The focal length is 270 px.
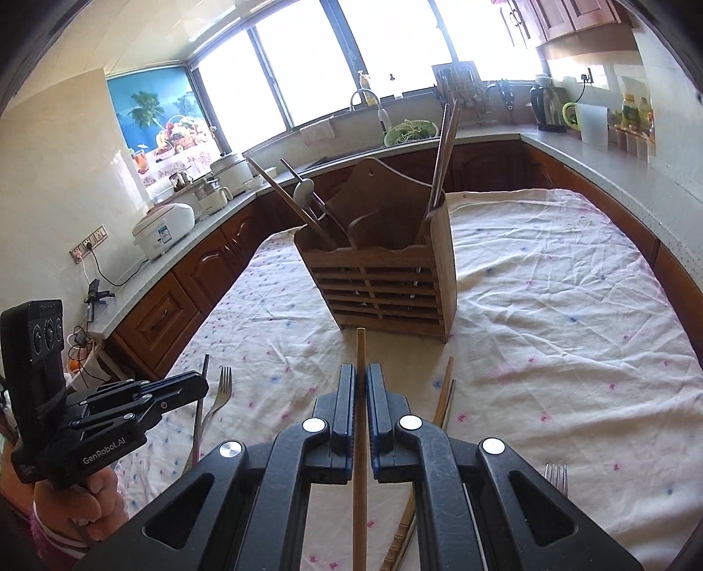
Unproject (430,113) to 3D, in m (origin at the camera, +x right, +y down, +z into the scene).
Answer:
(0.448, -1.149, 1.319)

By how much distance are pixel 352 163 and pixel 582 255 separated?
113.0cm

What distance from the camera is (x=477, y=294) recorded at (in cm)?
31.4

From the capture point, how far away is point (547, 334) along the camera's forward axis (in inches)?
9.17

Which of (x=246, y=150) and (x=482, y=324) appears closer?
(x=482, y=324)

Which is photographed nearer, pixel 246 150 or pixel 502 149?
pixel 502 149

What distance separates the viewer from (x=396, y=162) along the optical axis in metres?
1.134

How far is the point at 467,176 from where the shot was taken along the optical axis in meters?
1.075

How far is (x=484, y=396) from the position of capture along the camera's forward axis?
214 mm

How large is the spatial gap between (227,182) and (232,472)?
6.229 ft

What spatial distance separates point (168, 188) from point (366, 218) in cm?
183.9

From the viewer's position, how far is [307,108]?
165.6 cm

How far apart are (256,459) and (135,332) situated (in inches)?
41.76

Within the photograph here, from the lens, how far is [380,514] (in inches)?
6.40

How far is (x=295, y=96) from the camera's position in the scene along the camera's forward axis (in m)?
1.599

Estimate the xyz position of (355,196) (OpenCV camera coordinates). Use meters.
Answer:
(-0.001, -0.114, 0.280)

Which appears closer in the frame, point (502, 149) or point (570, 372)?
point (570, 372)

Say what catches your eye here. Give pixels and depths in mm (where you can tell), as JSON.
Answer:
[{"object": "wooden chopstick", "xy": [360, 461]}, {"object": "wooden utensil holder", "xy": [387, 281], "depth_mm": 262}]
